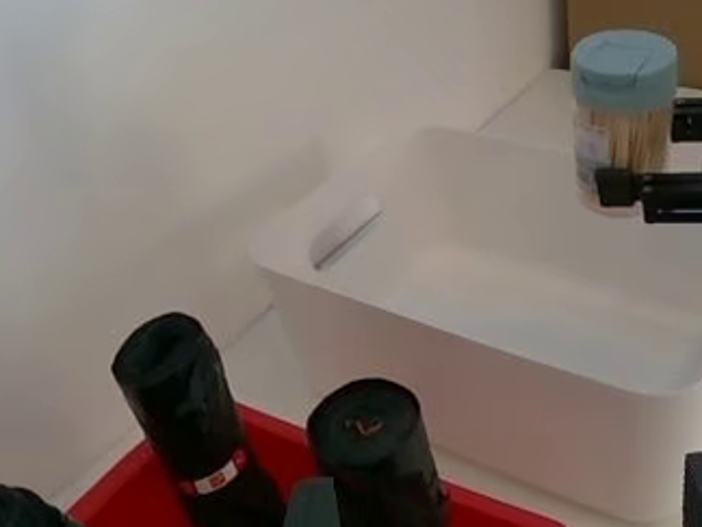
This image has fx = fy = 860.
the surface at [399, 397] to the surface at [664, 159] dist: 7 in
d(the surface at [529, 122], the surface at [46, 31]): 20 in
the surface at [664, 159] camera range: 16 in
